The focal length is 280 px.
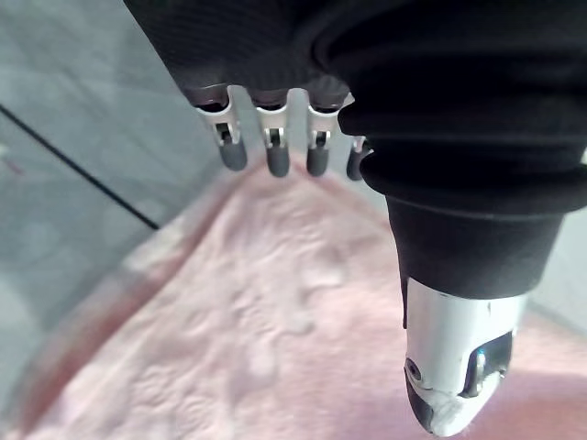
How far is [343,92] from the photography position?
0.097 metres

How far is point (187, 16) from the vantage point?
66 mm

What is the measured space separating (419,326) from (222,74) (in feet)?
0.320

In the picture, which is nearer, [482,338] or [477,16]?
[477,16]

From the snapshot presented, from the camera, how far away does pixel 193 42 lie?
7.4 centimetres

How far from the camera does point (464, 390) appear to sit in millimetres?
82

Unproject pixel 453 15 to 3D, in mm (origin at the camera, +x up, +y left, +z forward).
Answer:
(32, -22, 41)

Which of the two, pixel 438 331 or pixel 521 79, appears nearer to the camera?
pixel 521 79

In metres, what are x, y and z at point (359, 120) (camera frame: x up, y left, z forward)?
(0.025, -0.013, 0.063)

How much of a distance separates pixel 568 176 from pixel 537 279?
2.9 centimetres

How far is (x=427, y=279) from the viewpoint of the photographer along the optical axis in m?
0.069

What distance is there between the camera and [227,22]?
0.217 ft

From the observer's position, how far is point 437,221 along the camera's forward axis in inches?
2.32

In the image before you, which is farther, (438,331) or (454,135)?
(438,331)

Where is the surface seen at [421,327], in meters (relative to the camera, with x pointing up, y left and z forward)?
(-0.028, -0.034, 0.080)

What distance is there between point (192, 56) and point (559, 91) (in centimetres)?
8.5

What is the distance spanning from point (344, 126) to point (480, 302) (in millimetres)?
53

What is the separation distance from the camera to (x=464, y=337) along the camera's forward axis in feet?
0.237

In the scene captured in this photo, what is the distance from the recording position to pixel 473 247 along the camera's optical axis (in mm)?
57
